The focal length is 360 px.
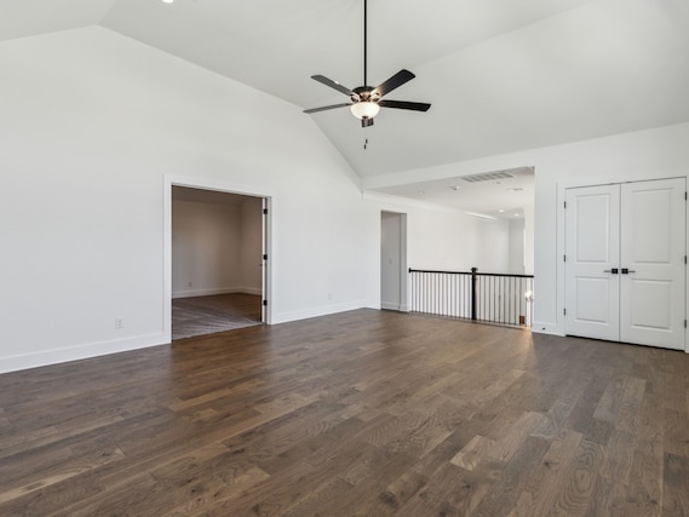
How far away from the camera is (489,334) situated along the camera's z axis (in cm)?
529

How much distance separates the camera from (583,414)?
8.94 feet

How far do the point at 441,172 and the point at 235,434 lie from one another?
5.50 meters

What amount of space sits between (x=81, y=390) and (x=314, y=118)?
5.36m

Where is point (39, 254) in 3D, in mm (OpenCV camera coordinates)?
(-3196, -39, 3845)

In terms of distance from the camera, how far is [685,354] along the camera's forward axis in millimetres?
4317

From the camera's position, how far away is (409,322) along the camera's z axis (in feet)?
20.3

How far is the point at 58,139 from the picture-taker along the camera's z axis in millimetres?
3958

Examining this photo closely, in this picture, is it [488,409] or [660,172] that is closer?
[488,409]

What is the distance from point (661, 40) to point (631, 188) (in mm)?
1773

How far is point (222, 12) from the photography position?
3.83 meters

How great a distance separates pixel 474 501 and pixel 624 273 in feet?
14.5

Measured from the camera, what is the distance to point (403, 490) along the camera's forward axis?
186cm

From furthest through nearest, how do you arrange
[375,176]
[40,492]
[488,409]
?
[375,176] → [488,409] → [40,492]

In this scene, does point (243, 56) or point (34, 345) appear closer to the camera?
point (34, 345)

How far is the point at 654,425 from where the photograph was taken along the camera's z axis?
2546mm

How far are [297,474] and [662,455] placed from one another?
2.17 meters

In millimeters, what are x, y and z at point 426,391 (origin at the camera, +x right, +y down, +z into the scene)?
(719, 1162, 3176)

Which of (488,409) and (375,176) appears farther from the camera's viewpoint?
(375,176)

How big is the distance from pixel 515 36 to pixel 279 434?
4547mm

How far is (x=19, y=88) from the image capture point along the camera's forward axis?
12.2ft

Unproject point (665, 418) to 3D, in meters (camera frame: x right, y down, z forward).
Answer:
(2.36, 1.17, 2.66)

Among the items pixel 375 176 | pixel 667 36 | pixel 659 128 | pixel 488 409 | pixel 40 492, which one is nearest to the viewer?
pixel 40 492
